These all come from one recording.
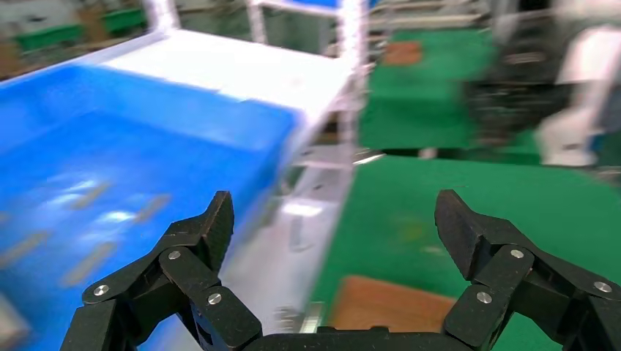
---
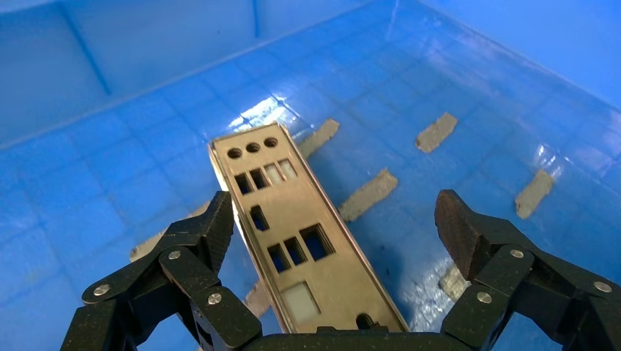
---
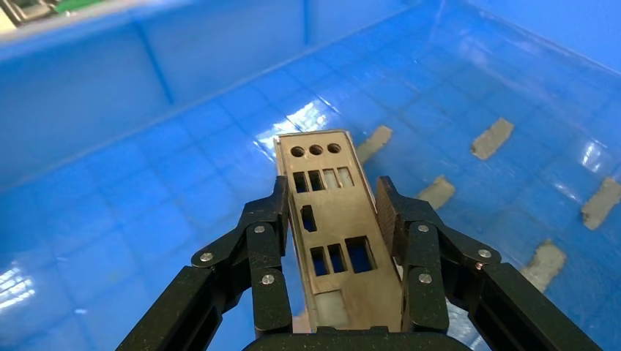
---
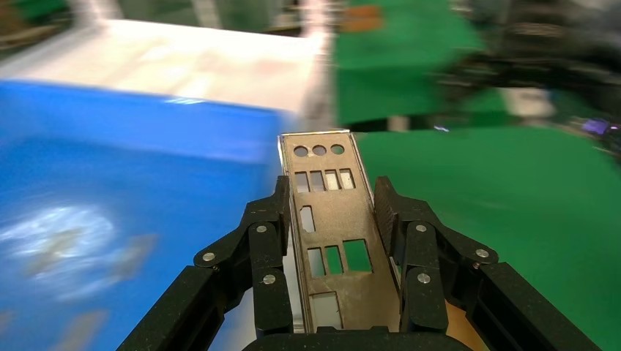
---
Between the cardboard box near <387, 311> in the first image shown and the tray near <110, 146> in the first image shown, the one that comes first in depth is the tray.
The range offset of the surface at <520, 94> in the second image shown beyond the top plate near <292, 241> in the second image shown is 10 cm.
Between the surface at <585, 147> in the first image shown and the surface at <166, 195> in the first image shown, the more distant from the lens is the surface at <585, 147> in the first image shown.
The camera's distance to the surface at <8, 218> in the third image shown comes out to 20 cm.
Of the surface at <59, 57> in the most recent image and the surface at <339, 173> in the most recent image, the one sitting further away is the surface at <59, 57> in the most recent image.
